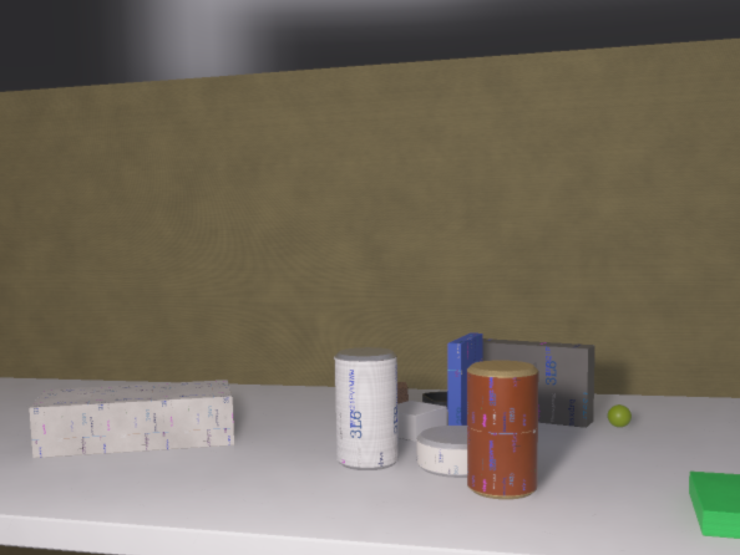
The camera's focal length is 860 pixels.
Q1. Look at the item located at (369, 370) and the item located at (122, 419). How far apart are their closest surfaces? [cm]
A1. 14.1

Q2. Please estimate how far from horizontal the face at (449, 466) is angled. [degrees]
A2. 90

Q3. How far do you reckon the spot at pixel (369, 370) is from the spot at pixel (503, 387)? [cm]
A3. 15.4

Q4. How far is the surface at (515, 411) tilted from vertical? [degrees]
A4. 0

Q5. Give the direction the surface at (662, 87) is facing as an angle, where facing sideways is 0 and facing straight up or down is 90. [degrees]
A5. 0

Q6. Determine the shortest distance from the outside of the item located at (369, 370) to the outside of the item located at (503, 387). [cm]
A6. 9.3

